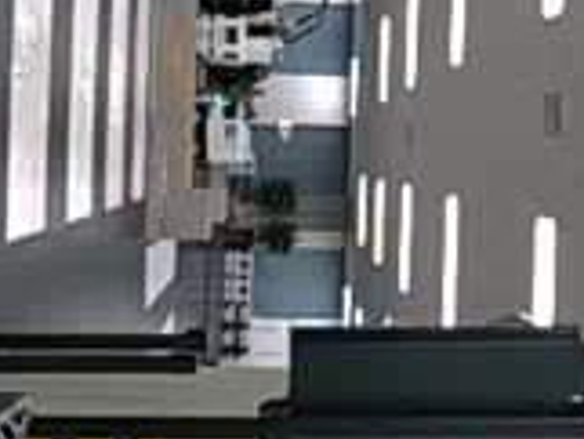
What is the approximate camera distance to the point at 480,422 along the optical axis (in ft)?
5.654

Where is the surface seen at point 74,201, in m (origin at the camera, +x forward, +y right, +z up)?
(4.381, -1.192, 0.108)

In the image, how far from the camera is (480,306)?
5629mm

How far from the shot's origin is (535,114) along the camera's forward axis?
4.538 m

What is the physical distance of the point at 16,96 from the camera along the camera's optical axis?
132.01 inches

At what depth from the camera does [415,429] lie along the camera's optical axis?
1714mm

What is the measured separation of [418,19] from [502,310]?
3.843 m

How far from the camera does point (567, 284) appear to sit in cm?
404.0

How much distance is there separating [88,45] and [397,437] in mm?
3452

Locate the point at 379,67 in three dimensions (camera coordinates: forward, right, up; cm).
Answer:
(1031.0, 116.3, 204.0)

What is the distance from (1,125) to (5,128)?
0.065m

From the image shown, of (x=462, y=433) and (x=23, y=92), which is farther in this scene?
(x=23, y=92)

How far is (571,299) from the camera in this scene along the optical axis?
400.3 centimetres

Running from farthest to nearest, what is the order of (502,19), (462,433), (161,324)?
(161,324), (502,19), (462,433)

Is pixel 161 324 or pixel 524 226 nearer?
pixel 524 226

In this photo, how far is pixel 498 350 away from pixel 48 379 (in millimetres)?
1597

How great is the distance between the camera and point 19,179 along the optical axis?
3.433 meters

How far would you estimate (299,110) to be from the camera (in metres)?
12.034

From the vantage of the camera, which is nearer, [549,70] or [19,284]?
[19,284]

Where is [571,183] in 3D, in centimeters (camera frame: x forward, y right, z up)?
(400.0, 144.7, 19.0)

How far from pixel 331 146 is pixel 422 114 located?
14.146 feet

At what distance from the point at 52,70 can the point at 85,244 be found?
1174 millimetres

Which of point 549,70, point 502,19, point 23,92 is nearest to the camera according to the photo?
point 23,92
